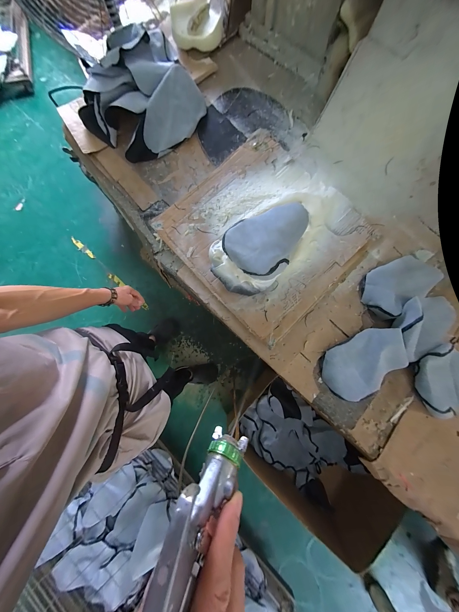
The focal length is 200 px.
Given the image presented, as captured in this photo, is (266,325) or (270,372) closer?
(266,325)

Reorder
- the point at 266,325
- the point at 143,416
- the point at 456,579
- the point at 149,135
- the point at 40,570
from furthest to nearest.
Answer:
the point at 456,579 → the point at 40,570 → the point at 149,135 → the point at 266,325 → the point at 143,416

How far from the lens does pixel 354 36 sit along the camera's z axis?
25.05 inches

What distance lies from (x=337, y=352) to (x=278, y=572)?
56.30 inches

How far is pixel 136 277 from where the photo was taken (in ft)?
4.773

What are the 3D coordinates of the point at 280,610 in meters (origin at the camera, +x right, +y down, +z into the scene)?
(0.237, 1.416, 0.976)

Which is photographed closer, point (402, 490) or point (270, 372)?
point (402, 490)

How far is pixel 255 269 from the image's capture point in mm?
525

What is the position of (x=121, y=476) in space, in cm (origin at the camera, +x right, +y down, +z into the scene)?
(-51.4, 80.9, 98.6)

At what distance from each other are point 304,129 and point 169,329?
123.7cm

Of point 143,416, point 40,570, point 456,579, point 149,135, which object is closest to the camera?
point 143,416

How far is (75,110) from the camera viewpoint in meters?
0.764

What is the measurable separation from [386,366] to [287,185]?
0.680 m

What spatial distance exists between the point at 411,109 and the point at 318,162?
26.3 centimetres

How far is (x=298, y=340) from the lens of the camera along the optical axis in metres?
0.652

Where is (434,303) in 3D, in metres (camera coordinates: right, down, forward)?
(0.723, -0.010, 0.724)

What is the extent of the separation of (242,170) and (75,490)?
0.912m

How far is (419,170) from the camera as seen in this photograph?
657 millimetres

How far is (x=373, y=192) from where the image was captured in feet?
2.435

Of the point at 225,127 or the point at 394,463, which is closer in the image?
the point at 394,463

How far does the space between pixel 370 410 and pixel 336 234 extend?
1.945ft

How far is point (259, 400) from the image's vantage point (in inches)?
47.66

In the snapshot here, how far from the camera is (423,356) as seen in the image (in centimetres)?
66.6
